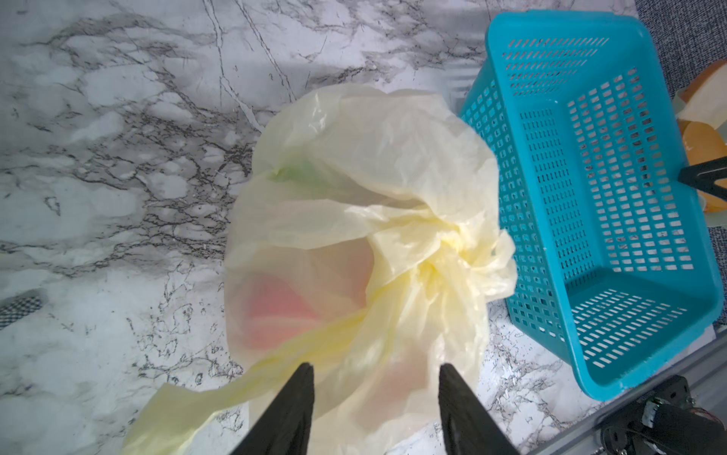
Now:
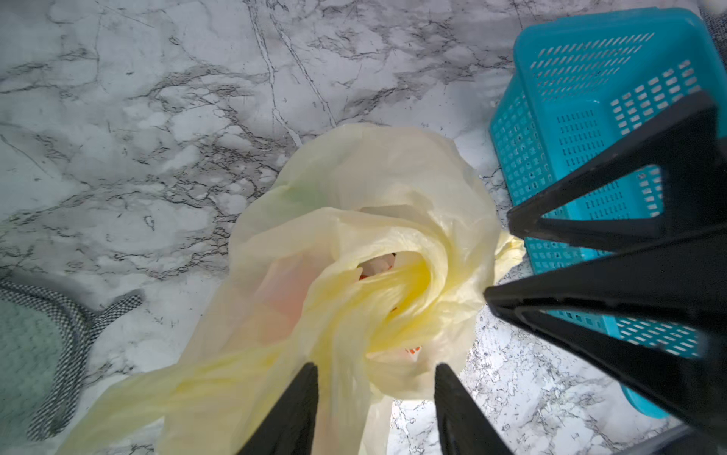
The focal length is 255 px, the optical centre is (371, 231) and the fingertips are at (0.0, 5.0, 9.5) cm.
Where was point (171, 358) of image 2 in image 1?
[85, 373]
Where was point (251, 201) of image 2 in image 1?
[194, 184]
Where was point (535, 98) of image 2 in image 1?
[504, 90]
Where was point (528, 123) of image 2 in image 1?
[496, 114]
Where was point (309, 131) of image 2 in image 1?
[264, 106]
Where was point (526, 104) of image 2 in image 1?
[496, 95]
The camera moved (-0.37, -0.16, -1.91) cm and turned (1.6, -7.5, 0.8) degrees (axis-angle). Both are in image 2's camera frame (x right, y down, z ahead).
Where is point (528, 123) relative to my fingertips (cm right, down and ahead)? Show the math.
Match in image 1: (496, 114)
Lens distortion: small, but non-square pixels can throw off triangulation
Depth by eye ≈ 24.8 cm
Right of the camera ≈ 15.2 cm
Down from the camera ≈ -9.9 cm
From the fingertips = (right, down, depth) - fingertips = (15.2, -9.9, 24.8) - (0.0, 5.0, 9.5) = (15.2, -14.9, 15.3) cm
If I closed now, would that point be between the fingertips? no
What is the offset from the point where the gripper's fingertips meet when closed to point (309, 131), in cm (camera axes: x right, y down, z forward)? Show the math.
Match in image 1: (264, 106)
Lens distortion: small, but non-square pixels can throw off triangulation
Depth by eye ≈ 29.7 cm
Right of the camera ≈ -7.3 cm
Down from the camera ≈ -11.0 cm
From the fingertips = (right, down, depth) - fingertips = (-7.3, -11.0, 29.7) - (0.0, 5.0, 9.5) = (-7.3, -16.0, 20.2) cm
If I closed now, would that point be between the fingertips? no
